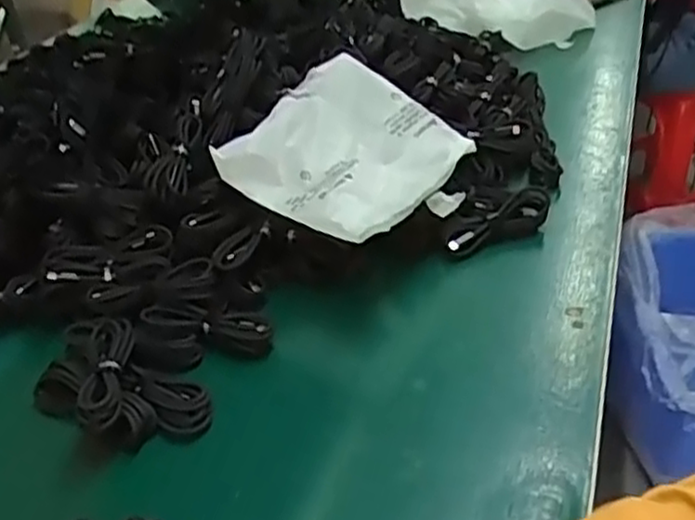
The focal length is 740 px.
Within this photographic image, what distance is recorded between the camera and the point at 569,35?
1.10 m

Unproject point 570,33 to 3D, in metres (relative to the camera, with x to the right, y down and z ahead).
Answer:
(0.332, -0.338, 1.105)

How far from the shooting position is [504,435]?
501mm

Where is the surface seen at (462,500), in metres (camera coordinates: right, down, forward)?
(0.072, 0.152, 0.467)

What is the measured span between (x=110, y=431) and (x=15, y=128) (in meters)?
0.42

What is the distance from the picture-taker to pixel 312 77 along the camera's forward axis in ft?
2.26

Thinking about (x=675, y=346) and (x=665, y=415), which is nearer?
(x=665, y=415)

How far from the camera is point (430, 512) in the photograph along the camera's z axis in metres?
0.46

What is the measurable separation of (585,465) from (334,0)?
23.74 inches

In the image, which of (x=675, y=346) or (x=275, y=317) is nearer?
(x=275, y=317)

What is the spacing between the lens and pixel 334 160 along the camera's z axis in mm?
646

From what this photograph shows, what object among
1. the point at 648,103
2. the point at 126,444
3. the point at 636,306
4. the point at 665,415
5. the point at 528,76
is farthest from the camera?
the point at 648,103

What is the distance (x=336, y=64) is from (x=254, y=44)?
0.319 ft

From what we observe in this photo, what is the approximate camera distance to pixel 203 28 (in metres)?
0.85

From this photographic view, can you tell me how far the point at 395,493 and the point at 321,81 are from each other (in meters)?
0.39

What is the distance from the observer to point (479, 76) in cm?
87.6

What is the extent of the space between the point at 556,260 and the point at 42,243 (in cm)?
46.4

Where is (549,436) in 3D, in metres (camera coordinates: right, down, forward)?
(0.136, 0.119, 0.499)

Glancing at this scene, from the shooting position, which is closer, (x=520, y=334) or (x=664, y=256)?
(x=520, y=334)

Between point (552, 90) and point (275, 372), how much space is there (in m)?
0.54

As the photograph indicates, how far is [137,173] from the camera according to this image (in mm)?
691

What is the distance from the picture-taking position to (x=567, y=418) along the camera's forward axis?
514 mm

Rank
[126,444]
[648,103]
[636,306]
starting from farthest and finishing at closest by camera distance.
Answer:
1. [648,103]
2. [636,306]
3. [126,444]
